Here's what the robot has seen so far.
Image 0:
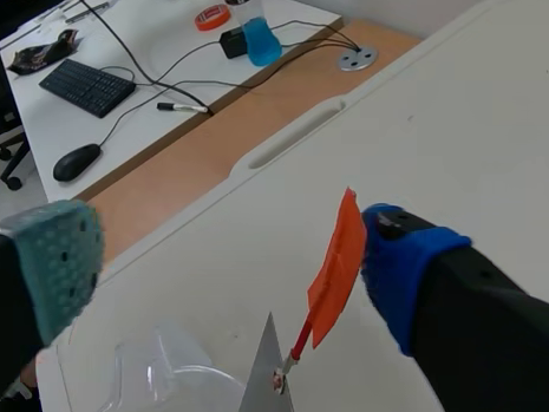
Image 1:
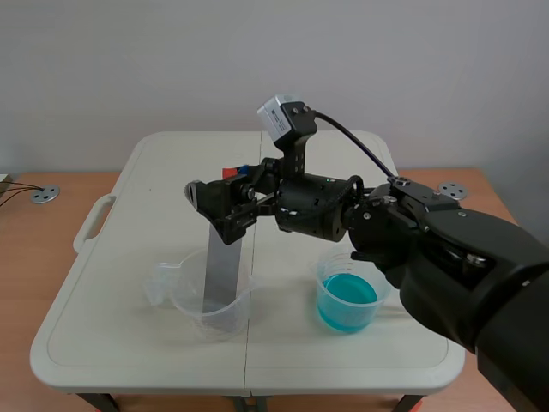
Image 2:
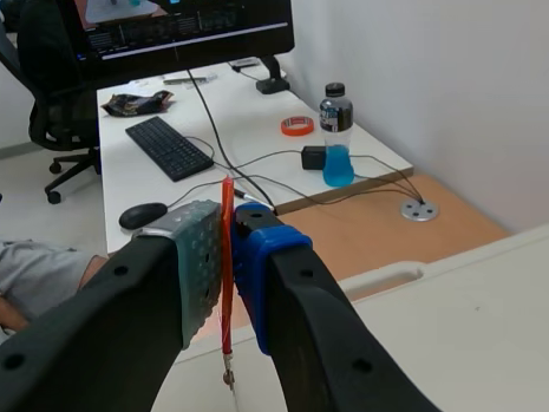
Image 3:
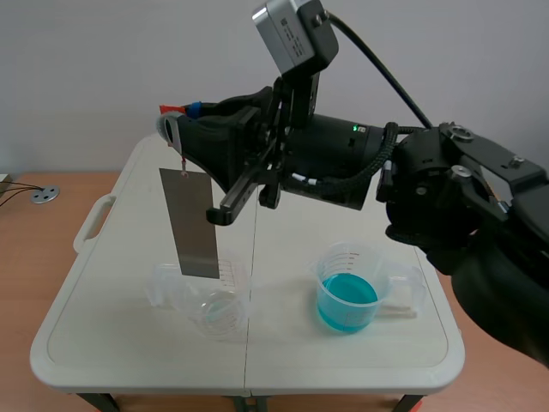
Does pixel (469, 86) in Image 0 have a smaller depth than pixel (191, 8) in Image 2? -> yep
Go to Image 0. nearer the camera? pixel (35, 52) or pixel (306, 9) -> pixel (306, 9)
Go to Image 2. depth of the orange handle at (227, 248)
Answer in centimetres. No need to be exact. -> 13cm
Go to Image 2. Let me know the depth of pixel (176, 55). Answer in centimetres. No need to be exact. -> 126cm
